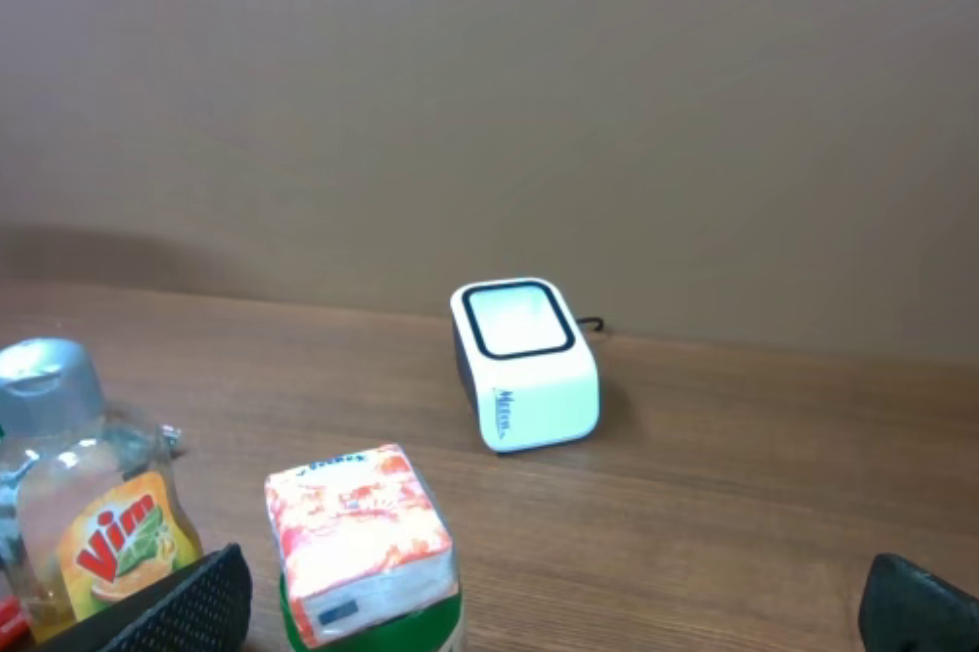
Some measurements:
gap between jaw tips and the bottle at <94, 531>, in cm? Approx. 22.0cm.
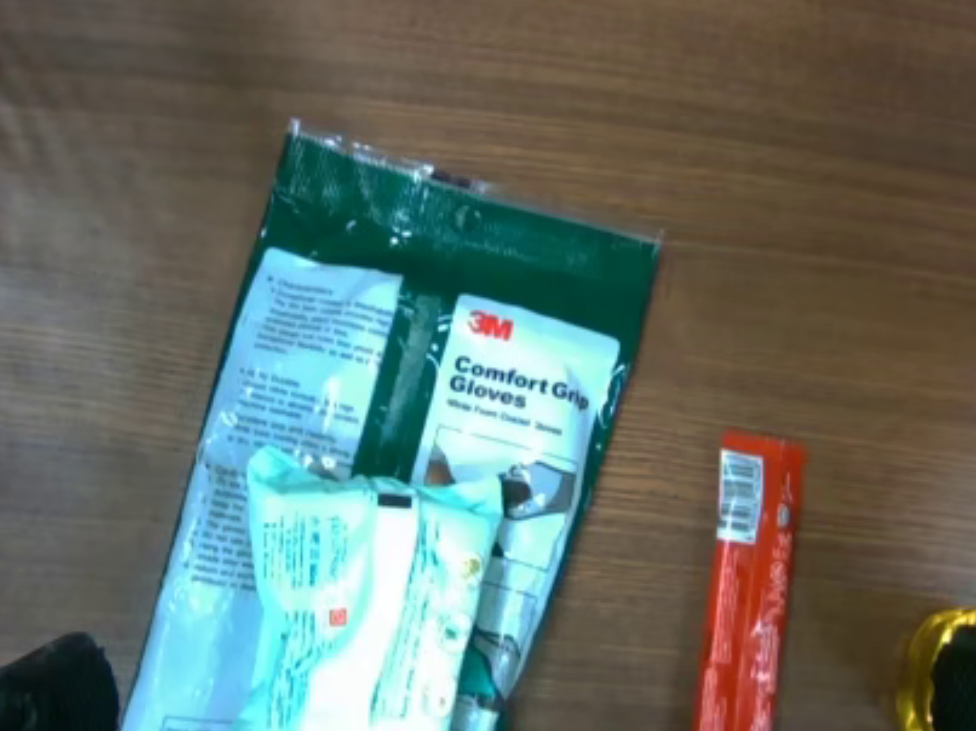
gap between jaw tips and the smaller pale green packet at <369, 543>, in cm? Approx. 14.9cm.
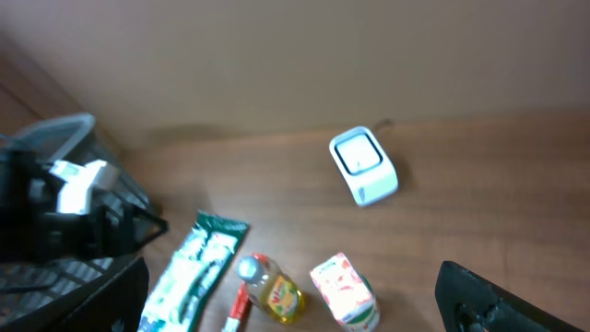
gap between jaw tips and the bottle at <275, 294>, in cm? Approx. 35.4cm.
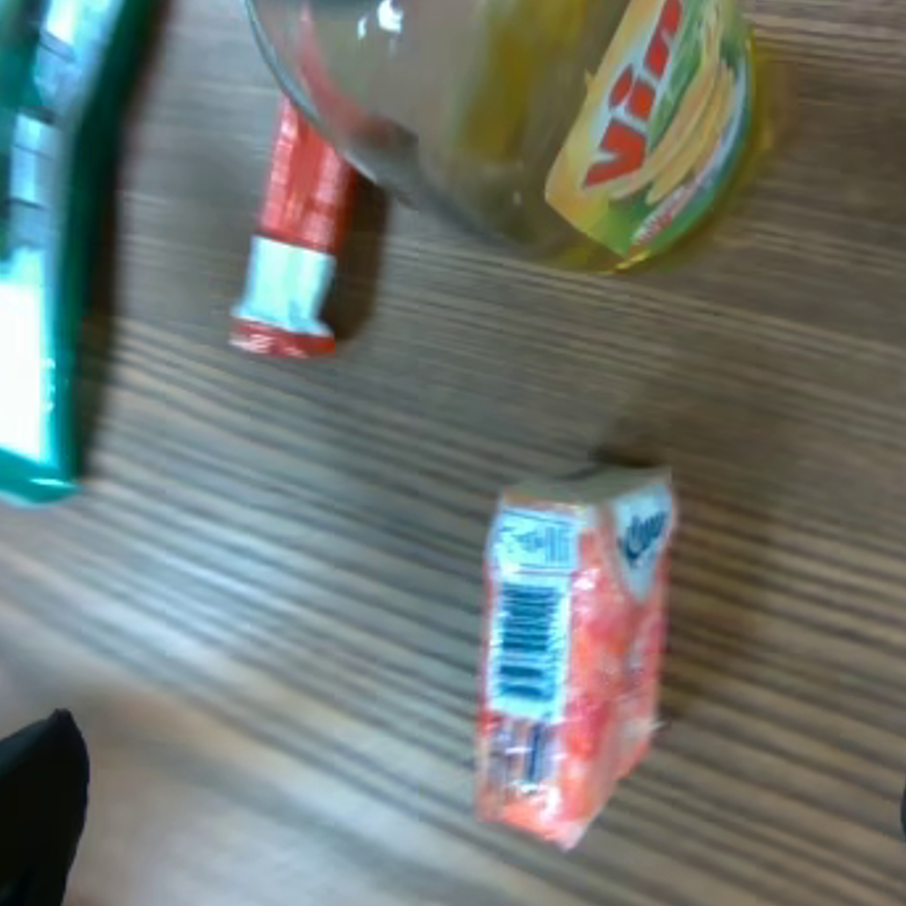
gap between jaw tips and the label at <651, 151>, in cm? Approx. 9.2cm.
